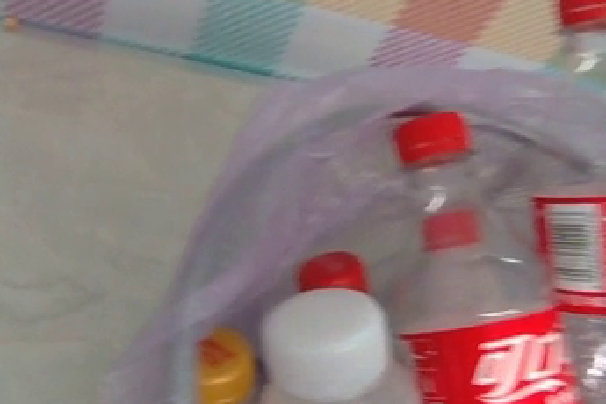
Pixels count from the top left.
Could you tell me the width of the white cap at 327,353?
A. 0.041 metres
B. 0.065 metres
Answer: A.
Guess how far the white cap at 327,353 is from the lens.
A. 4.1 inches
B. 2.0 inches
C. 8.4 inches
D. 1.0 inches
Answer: C.
